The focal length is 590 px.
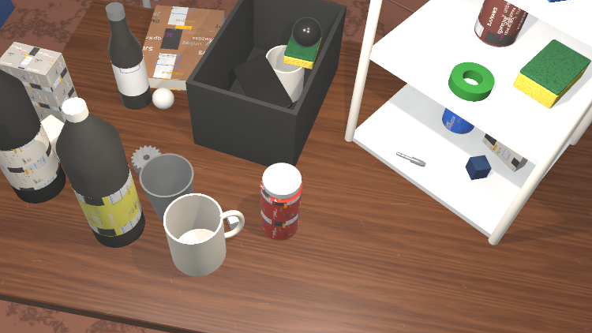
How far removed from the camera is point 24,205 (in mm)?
1038

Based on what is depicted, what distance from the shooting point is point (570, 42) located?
3.326 ft

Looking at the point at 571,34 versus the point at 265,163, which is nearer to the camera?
the point at 571,34

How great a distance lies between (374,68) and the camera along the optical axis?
128.2cm

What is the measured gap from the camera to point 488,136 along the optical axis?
113.9 cm

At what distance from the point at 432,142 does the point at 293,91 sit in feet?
0.969

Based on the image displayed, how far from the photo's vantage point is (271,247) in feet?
3.328

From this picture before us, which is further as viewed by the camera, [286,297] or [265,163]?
[265,163]

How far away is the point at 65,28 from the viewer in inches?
103.69

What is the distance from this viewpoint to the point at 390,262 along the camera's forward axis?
100.9cm

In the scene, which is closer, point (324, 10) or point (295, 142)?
point (295, 142)

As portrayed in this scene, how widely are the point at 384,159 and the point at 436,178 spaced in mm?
104

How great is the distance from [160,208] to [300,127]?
0.910 ft

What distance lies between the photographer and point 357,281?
98.5 cm

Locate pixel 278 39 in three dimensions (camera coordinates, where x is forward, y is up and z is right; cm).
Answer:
(125.5, 27.1, -3.8)

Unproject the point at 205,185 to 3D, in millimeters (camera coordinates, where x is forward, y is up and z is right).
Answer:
(1081, -35, -166)

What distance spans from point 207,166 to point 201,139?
0.055 m

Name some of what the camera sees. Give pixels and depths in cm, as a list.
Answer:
- bottle [127, 61]: 107.1 cm
- cup [166, 180]: 102.7 cm
- block [477, 167]: 108.4 cm
